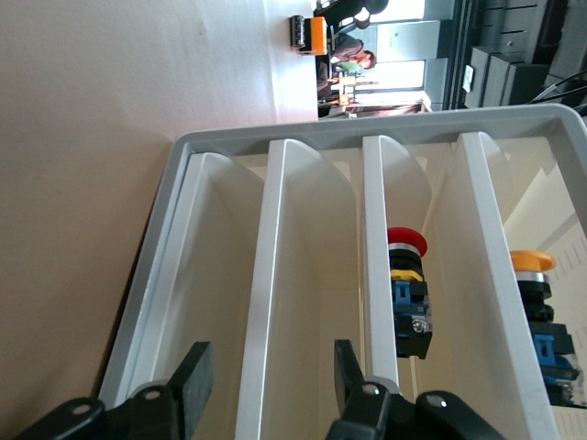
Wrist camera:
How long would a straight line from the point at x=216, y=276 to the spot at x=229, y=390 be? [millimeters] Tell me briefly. Around 93 mm.
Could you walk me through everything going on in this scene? A grey bin split into long compartments by pale dividers sits on a smooth surface, with push-button switches resting in some compartments and others empty. Black gripper fingers reach in from the bottom edge. In the background, which appears sideways, there are people, bright windows and grey equipment.
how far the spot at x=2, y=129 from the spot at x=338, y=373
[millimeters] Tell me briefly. 165 mm
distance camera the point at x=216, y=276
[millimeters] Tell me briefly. Roughly 280 mm.
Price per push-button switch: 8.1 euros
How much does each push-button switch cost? Each push-button switch costs 8.1 euros.
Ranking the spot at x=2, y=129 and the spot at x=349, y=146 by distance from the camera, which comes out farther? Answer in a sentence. That's the spot at x=349, y=146.
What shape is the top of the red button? Round, like a mushroom cap
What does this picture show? It shows a robot gripper's view of a divided bin holding a few push-button switches, with a room and people in the background.
